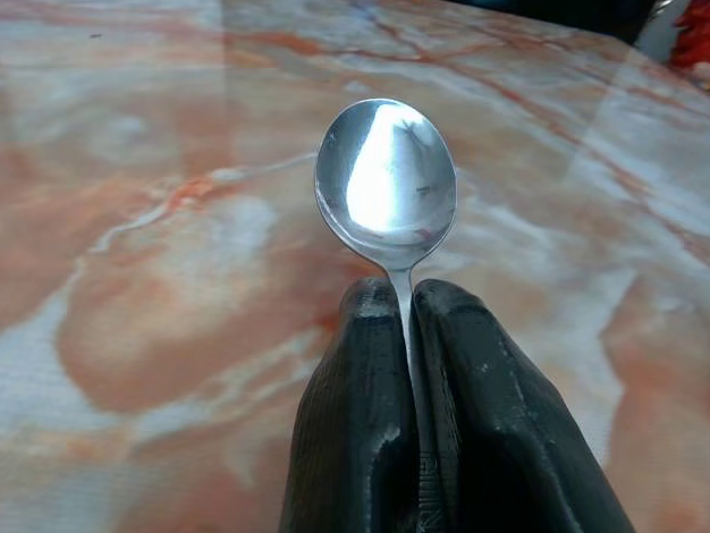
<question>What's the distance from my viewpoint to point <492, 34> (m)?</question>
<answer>Point <492, 34> sits about 0.532 m away.</answer>
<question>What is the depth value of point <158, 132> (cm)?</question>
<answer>22.3 cm, roughly.</answer>
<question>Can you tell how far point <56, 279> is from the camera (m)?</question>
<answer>Approximately 0.143 m.</answer>
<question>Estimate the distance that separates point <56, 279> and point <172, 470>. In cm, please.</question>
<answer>About 7.7 cm apart.</answer>
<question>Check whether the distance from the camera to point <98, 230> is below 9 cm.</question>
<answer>no</answer>
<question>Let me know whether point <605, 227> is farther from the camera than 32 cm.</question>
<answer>no</answer>
